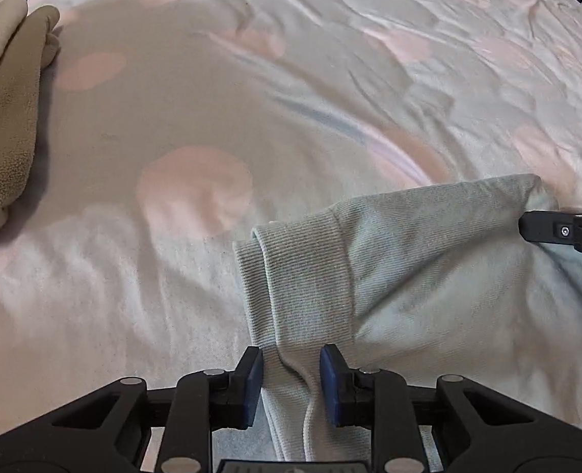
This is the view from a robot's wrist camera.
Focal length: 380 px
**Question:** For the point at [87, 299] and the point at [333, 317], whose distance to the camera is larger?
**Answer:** the point at [87, 299]

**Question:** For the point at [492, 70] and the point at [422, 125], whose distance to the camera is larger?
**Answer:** the point at [492, 70]

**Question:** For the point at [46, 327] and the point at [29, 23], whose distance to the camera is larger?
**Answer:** the point at [29, 23]

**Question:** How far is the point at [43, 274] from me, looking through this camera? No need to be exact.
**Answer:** 19 cm

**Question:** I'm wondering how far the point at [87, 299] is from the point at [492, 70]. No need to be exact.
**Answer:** 42 cm

